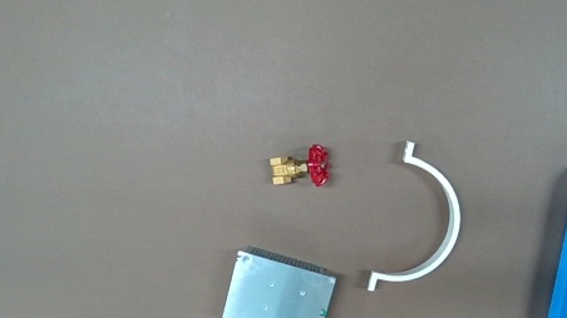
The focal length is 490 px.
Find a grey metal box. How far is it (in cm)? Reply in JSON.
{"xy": [279, 296], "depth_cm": 63.0}
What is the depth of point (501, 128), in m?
0.61
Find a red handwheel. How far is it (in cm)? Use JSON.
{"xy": [317, 154], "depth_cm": 59.1}
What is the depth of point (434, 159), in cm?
62.1
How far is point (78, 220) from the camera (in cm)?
67.2
